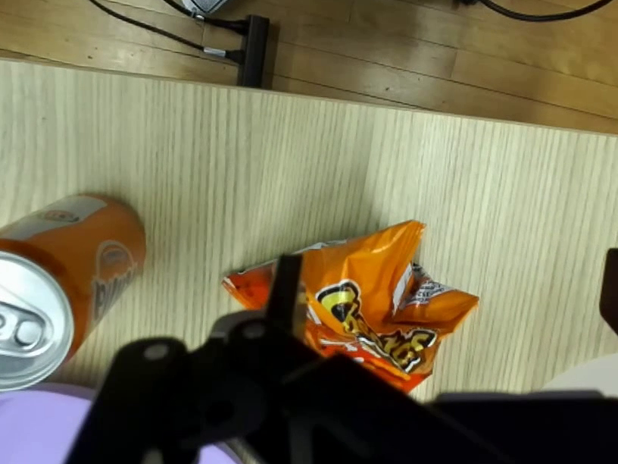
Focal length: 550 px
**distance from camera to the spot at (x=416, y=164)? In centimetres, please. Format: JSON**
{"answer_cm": 30.4}

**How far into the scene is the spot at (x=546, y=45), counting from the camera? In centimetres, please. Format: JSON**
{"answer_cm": 97.9}

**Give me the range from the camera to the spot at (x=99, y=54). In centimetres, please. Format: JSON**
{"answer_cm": 97.0}

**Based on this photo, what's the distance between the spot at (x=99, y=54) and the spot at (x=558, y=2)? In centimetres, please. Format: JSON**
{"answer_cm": 82.0}

